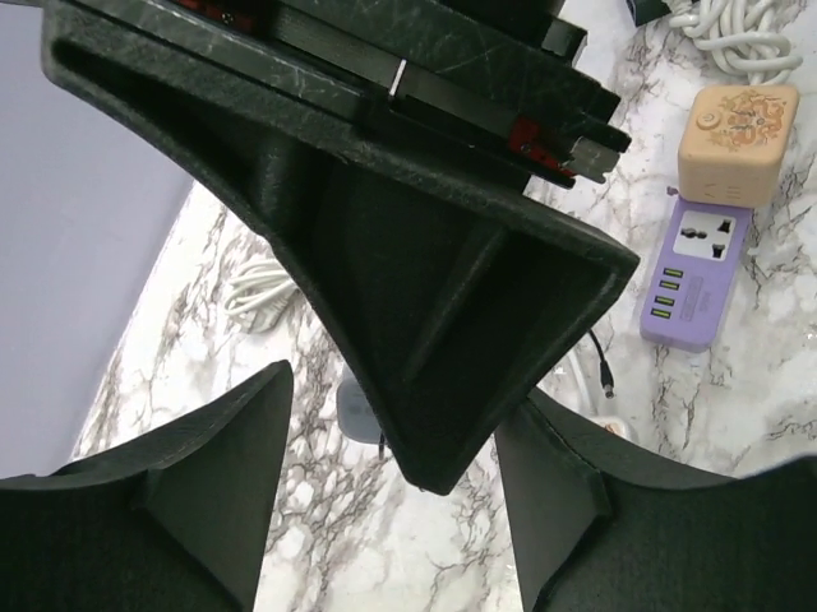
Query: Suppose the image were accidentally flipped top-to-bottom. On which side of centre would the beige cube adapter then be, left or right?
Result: right
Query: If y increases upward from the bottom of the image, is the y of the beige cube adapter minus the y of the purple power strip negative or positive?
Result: positive
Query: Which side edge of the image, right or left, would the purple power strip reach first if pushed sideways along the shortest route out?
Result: right
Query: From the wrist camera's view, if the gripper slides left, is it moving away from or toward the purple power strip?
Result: away from
